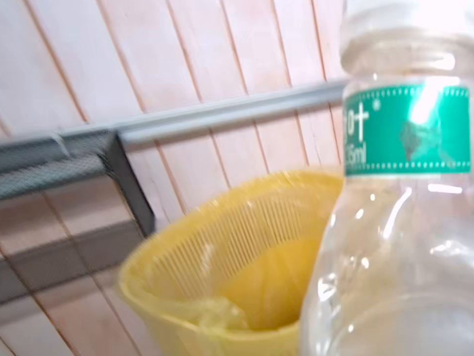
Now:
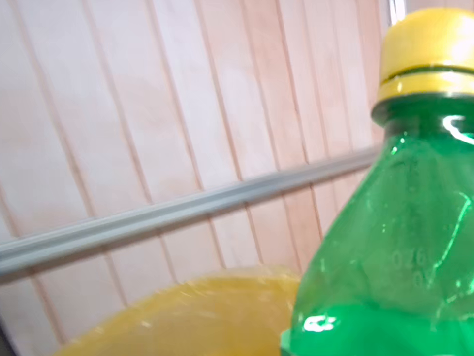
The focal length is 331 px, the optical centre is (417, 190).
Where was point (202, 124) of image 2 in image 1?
[293, 17]
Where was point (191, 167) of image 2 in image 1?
[283, 62]
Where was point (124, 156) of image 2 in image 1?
[225, 43]
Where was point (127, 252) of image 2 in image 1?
[228, 137]
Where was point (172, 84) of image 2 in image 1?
out of view
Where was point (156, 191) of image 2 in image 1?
[251, 82]
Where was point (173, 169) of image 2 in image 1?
[267, 61]
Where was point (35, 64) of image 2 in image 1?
out of view
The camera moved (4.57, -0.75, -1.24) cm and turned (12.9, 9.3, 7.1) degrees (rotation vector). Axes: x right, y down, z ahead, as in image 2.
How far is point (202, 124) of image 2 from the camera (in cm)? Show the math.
In image 1: (293, 17)
Lens distortion: small, but non-square pixels can throw off triangulation
Depth by eye ≈ 57.7 cm
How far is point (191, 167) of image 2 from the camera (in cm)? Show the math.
In image 1: (283, 62)
Lens distortion: small, but non-square pixels can throw off triangulation
Depth by eye ≈ 57.1 cm
